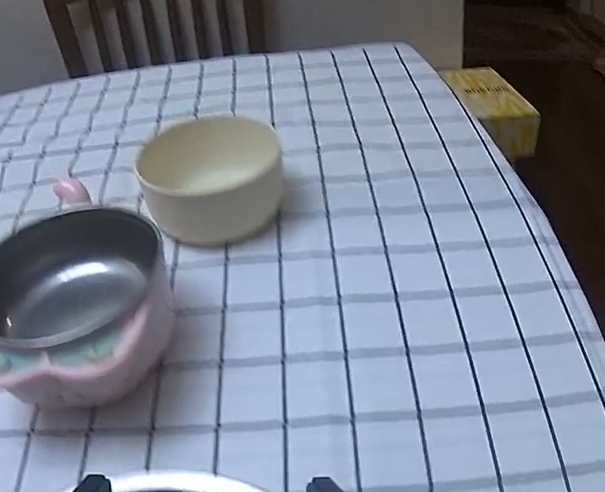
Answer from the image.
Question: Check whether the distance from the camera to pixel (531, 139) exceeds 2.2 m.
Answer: no

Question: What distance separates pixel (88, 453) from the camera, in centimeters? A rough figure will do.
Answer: Estimated at 33 cm.

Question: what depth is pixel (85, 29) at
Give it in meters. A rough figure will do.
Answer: Pixel (85, 29) sits about 1.26 m away.

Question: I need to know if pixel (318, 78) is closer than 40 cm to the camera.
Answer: no

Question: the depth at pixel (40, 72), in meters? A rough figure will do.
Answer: Estimated at 1.34 m.

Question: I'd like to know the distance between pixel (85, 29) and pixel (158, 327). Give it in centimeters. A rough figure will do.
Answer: 112 cm or so.

